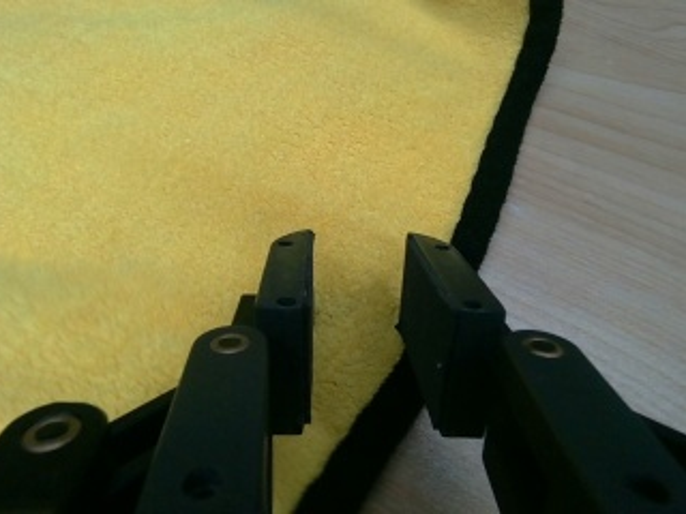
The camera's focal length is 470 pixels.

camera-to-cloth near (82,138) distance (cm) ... 14
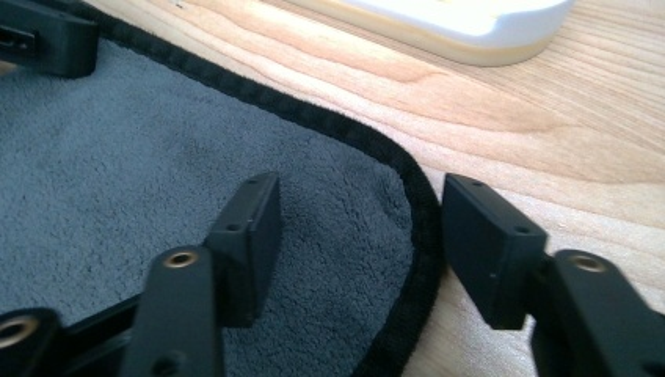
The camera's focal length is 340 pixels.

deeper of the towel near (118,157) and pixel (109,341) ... towel near (118,157)
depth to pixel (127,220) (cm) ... 10
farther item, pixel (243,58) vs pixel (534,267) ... pixel (243,58)
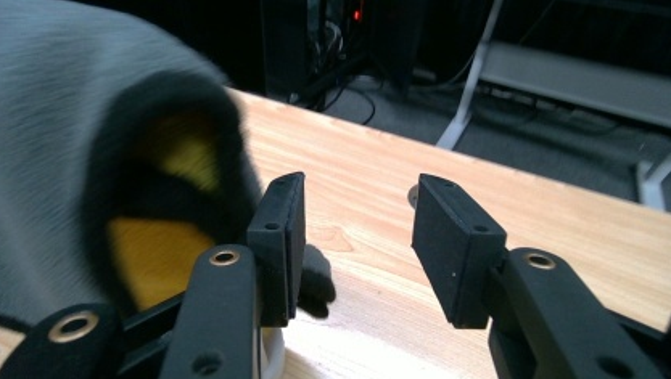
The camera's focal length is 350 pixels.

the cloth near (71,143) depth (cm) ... 9
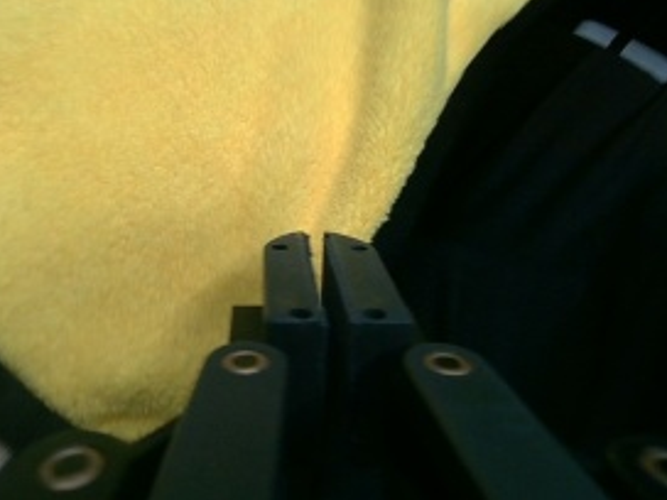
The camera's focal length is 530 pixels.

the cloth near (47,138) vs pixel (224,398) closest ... pixel (224,398)
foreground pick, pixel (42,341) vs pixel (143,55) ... pixel (42,341)
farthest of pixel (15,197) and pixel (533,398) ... pixel (533,398)
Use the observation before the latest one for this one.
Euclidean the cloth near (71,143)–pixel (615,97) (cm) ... 158
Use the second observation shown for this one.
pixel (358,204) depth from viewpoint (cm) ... 10
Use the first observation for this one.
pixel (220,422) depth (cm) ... 5
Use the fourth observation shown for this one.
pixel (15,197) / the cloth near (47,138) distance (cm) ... 2
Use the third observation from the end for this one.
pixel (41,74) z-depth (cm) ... 15
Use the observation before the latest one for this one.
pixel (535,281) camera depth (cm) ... 6
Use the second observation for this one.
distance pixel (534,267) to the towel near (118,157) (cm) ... 12
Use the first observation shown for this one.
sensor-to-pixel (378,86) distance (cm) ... 15
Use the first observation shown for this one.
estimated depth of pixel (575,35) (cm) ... 17
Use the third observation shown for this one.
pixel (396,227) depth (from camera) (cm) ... 30
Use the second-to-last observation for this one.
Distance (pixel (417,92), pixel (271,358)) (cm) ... 180
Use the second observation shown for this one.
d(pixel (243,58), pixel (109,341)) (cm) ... 13
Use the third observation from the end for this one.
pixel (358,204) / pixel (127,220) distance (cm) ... 7
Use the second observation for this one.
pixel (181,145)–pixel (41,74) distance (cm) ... 9
